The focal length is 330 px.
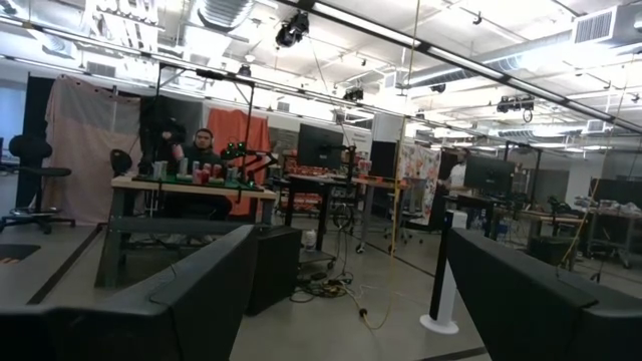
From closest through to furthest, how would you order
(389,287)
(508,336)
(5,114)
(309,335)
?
1. (508,336)
2. (309,335)
3. (389,287)
4. (5,114)

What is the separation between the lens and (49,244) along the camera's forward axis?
115.65 inches

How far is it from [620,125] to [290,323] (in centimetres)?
529.8

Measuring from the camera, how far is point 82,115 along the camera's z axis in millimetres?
3588

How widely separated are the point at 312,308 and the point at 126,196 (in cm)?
145.2

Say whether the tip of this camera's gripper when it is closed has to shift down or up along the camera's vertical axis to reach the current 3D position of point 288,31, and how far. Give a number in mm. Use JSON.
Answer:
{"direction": "up", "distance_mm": 1688}

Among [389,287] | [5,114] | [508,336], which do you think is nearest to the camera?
[508,336]

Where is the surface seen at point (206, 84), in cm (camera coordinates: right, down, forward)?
(-142.7, -119.8, 392.3)

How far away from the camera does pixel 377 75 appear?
4904mm

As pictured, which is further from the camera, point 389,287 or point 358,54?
point 358,54

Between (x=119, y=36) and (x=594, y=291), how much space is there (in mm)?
4816

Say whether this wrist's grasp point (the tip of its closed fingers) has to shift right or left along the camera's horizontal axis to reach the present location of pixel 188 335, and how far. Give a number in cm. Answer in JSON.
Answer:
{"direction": "left", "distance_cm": 3.6}

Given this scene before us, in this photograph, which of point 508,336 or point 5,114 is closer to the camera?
point 508,336

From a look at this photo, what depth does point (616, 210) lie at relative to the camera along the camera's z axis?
14.940ft

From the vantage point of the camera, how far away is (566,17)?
3328 millimetres

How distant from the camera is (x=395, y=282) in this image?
2.940 meters

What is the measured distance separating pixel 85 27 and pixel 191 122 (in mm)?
1687

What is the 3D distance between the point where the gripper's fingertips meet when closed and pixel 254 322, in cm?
211.4

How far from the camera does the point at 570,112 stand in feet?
15.894

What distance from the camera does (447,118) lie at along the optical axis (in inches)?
207.19

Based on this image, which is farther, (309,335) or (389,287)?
(389,287)

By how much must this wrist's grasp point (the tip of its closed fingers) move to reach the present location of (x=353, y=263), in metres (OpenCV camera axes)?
(0.292, 0.793, 3.204)

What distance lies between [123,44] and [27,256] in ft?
8.085

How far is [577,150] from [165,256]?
565.3 centimetres

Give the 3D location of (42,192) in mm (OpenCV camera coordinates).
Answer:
(-3100, 94, 3540)

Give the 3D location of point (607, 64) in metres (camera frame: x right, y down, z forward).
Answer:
(3.383, -1.419, 3.837)

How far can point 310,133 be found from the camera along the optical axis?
2863mm
